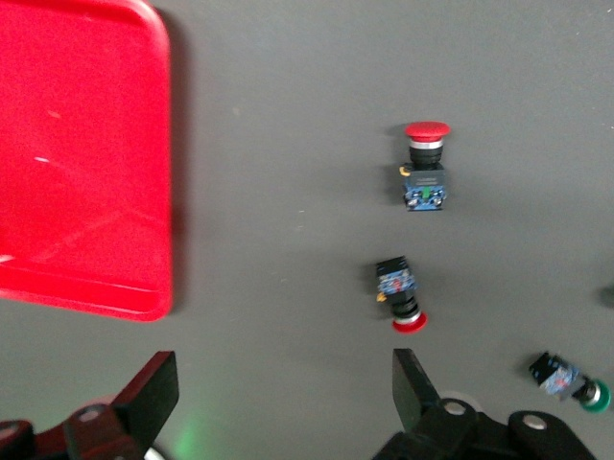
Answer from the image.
[request] If a marble started at the red tray at (86, 152) and rolled straight toward the right edge of the photo, would it cross the photo's centre line?
[reply] yes
[request] If arms enter from the left and right edges of the photo and the nearer arm always does the grasp, should the right arm take the red tray at (86, 152)?
[reply] no
